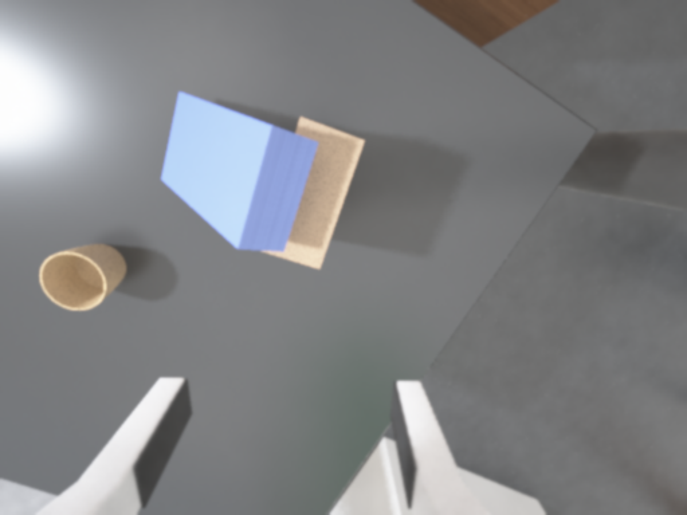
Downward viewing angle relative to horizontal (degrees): 72°
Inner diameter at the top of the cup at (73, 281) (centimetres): 4.4cm
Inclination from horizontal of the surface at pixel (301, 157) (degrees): 39°
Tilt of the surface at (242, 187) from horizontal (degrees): 51°
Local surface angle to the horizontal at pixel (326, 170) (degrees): 0°
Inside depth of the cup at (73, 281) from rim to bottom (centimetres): 3.4cm
